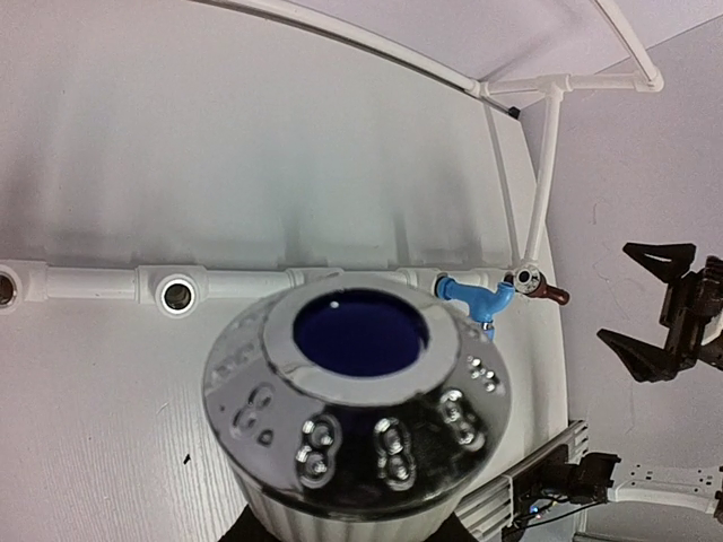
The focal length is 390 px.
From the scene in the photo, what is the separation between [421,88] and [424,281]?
1.159 ft

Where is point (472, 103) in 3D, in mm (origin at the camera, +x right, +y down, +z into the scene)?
(244, -325, 708)

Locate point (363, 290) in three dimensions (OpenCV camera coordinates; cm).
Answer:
(0.2, 0.5, 6.8)

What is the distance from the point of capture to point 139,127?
1.121ft

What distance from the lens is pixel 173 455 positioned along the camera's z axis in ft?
0.985

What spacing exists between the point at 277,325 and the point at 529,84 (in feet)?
2.453

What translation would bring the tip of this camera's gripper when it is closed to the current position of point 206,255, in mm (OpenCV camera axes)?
(-144, -60, 268)

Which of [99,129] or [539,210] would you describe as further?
[539,210]

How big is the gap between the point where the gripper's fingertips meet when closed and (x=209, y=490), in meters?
0.305

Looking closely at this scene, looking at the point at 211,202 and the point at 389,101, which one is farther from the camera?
the point at 389,101

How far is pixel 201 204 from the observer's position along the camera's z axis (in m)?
0.368

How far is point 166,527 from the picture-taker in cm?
27.6

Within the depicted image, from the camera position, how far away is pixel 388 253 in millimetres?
495

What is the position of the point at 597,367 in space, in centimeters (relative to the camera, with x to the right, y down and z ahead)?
(52.0, 22.0, 68.4)

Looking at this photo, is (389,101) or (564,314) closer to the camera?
(389,101)

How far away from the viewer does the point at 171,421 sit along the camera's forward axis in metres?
0.307

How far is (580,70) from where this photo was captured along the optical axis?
67.1 cm

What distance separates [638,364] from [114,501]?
508mm

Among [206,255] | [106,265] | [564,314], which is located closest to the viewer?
[106,265]

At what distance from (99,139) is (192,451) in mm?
317

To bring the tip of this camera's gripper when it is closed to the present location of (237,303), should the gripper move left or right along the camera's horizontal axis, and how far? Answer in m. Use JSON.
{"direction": "left", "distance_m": 0.113}

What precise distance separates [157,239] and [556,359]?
29.23 inches

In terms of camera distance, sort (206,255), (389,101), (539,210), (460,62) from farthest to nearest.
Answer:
(460,62)
(539,210)
(389,101)
(206,255)

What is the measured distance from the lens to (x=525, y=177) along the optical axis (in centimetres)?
76.6

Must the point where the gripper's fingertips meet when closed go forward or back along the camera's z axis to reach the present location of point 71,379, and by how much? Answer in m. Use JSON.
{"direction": "forward", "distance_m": 0.171}

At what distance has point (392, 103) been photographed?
0.565 m

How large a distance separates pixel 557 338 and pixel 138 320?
29.56 inches
